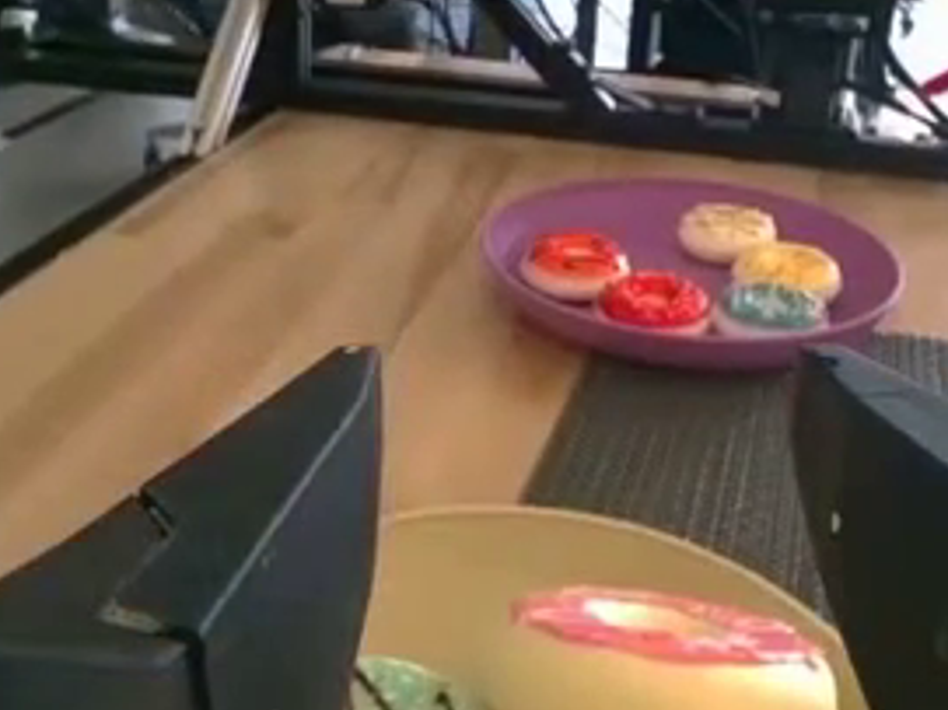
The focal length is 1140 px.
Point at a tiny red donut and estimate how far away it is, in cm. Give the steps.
Location: (652, 302)
Opposite edges: (603, 294), (708, 304)
Size in the image = √((708 − 603)² + (304 − 294)²) = 105 px
True size ≈ 4.5 cm
Distance = focal length × true size ÷ size in the image = 1140 × 4.5 ÷ 105 = 48.9 cm
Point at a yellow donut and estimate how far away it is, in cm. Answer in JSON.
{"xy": [799, 267], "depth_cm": 52.4}
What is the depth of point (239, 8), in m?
0.75
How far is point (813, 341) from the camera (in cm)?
45.7
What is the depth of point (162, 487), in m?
0.07
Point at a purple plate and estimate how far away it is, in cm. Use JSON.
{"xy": [627, 208], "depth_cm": 60.3}
